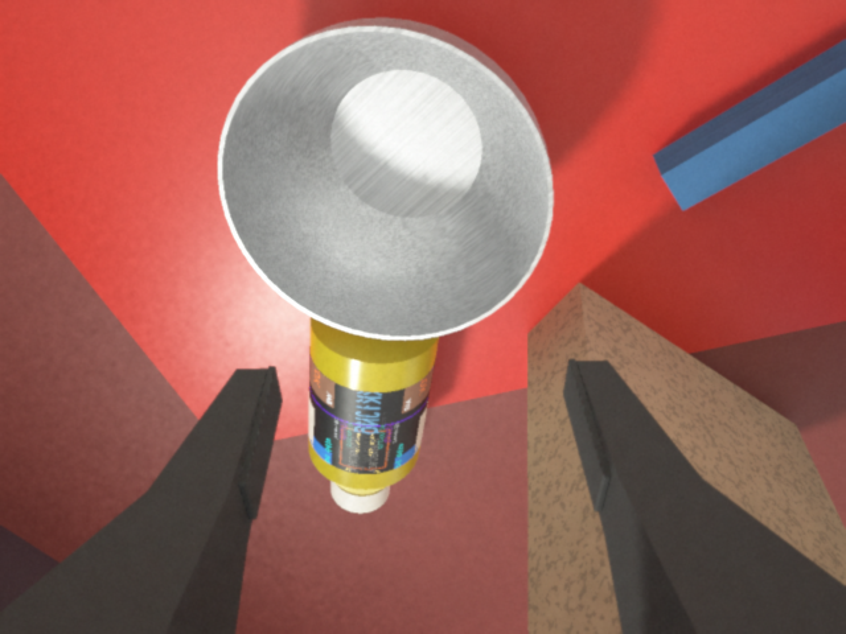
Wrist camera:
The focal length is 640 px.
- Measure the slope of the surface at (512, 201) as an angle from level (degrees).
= 56
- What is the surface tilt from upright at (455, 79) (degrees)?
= 49
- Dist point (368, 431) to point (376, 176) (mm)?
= 103
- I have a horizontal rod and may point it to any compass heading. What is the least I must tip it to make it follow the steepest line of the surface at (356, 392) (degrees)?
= 4
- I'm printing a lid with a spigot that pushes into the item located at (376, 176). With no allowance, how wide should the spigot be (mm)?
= 104
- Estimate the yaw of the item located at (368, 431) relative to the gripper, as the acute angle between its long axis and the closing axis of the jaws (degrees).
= 82
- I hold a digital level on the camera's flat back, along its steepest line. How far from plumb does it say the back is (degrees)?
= 53
